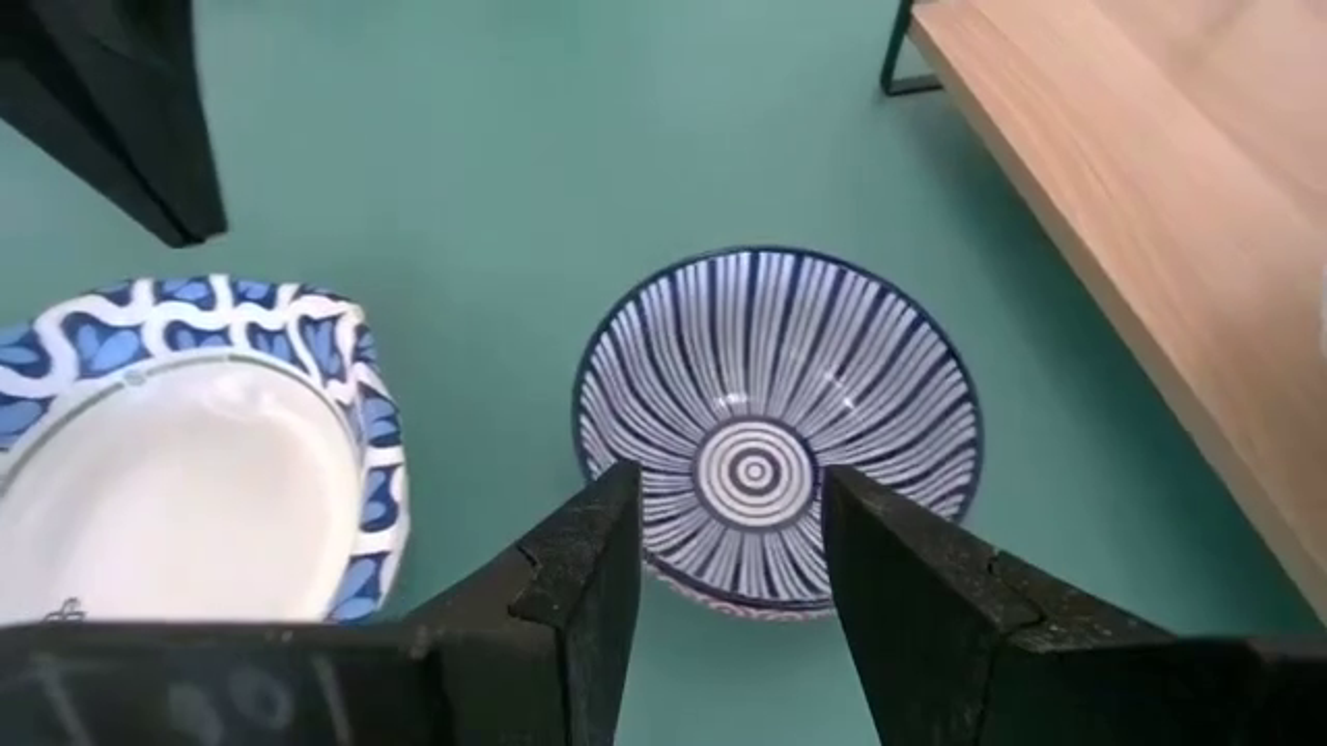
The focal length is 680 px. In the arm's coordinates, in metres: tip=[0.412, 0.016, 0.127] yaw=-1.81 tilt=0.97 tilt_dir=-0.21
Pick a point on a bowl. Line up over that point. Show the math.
Bowl: pixel (772, 423)
Where the gripper would land: (725, 623)
Offset right in the picture ≈ 0.021 m
Offset up in the picture ≈ 0.082 m
Picture right, in the arm's axes = (cos(yaw), sin(yaw)) = (cos(-1.81), sin(-1.81)) = (-0.237, -0.972)
Picture up, in the arm's axes = (-sin(yaw), cos(yaw)) = (0.972, -0.237)
Move = offset right · picture right + offset up · picture up = 0.021 · (-0.237, -0.972) + 0.082 · (0.972, -0.237) = (0.075, -0.040) m
New position = tip + move = (0.412, 0.016) + (0.075, -0.040) = (0.487, -0.024) m
Distance to move = √(0.075² + (-0.040)²) = 0.085 m
Lined up already (within 0.02 m)? 0.085 ≥ 0.02, so no
